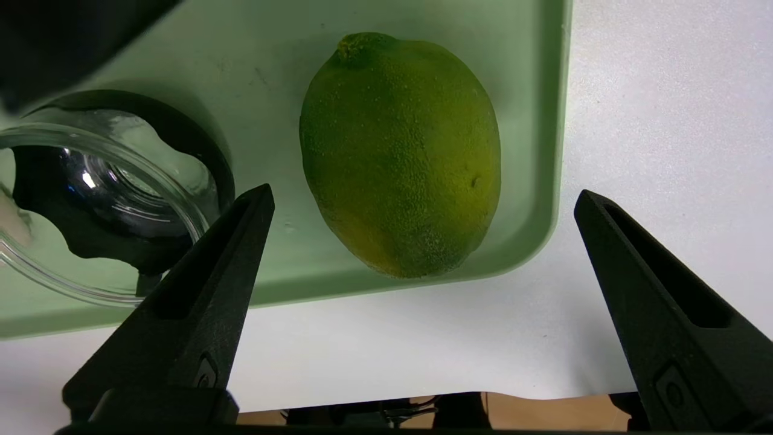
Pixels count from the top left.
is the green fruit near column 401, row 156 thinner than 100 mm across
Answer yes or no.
Yes.
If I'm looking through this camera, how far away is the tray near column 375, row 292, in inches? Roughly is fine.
8 in.
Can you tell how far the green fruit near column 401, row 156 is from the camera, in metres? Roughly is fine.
0.10 m.
